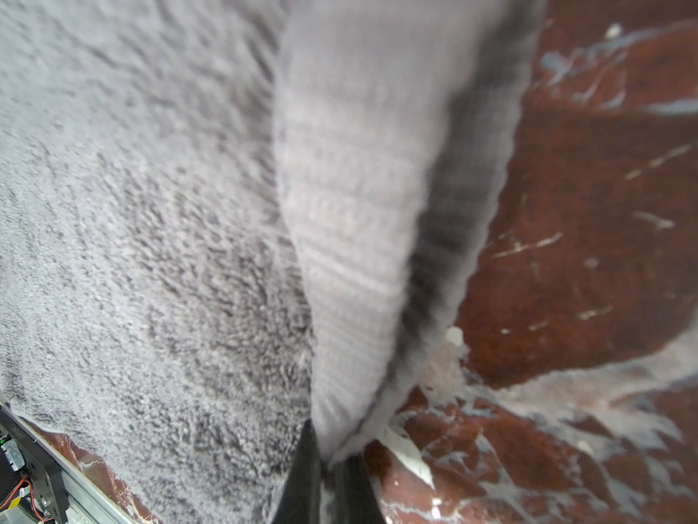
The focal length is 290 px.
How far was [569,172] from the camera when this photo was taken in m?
0.066

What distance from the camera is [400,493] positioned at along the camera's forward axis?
101 millimetres

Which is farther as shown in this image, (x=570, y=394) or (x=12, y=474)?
(x=12, y=474)

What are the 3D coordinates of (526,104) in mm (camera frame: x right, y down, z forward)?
(38, -31, 67)

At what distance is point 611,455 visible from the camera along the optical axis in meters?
0.074

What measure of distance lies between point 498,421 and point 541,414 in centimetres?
1.0

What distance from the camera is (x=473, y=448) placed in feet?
0.286

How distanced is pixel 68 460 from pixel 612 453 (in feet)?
1.312

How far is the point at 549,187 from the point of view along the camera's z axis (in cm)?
6.8

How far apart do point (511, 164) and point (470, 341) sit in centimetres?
4.2

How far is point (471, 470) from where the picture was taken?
88 millimetres

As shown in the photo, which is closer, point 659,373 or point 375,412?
point 659,373

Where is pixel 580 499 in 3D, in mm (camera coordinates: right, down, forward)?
(57, 55, 78)

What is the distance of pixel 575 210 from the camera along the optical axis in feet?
0.221

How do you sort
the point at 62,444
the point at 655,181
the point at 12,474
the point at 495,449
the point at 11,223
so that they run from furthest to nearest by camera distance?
1. the point at 12,474
2. the point at 62,444
3. the point at 11,223
4. the point at 495,449
5. the point at 655,181

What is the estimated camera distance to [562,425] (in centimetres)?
7.6

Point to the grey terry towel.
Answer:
(368, 228)

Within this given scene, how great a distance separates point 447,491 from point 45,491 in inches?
17.37
